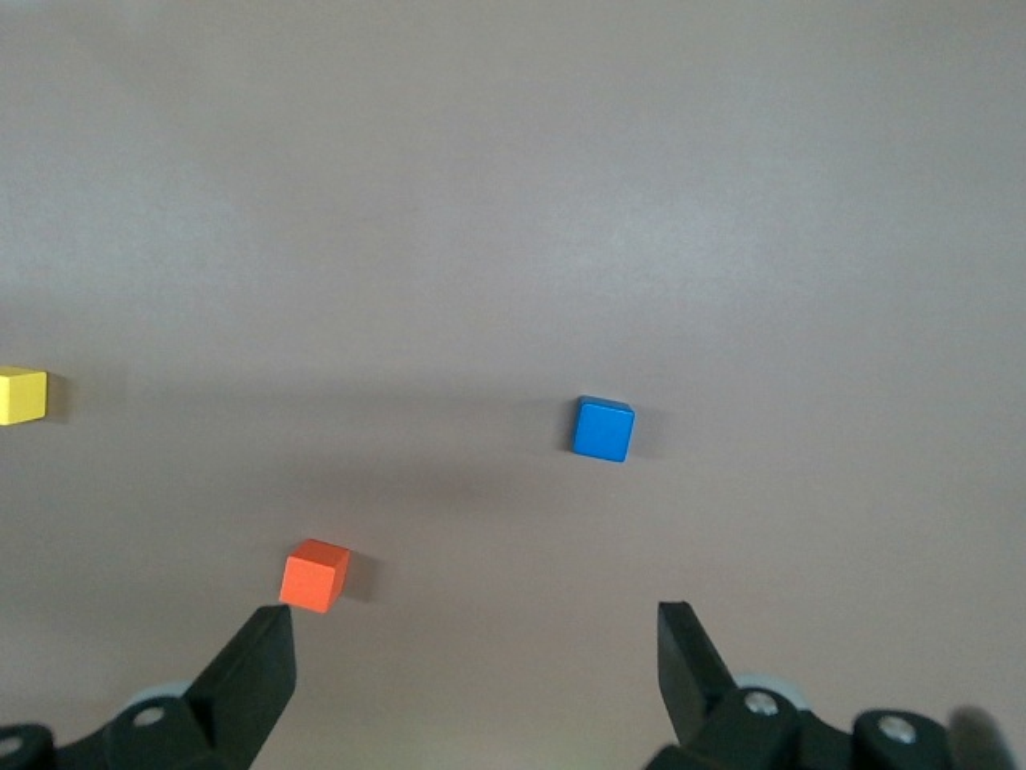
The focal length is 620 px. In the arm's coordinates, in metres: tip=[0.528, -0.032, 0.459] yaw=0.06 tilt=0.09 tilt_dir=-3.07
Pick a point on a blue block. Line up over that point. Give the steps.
Blue block: pixel (603, 421)
Going straight down, the gripper lands at: (541, 392)
Error right in the image ~ 0.060 m
Error up in the image ~ -0.021 m
Image right, in the arm's axes = (cos(yaw), sin(yaw)) = (cos(0.06), sin(0.06)) = (0.998, 0.060)
Image up, in the arm's axes = (-sin(yaw), cos(yaw)) = (-0.060, 0.998)
Move = error right * image right + error up * image up = 0.060 * (0.998, 0.060) + (-0.021) * (-0.060, 0.998) = (0.061, -0.017) m
Target = tip + move = (0.528, -0.032) + (0.061, -0.017) = (0.589, -0.049) m
Length of the move = sqrt(0.061**2 + (-0.017)**2) = 0.063 m
Already lined up (within 0.02 m)? 0.063 >= 0.02, so no
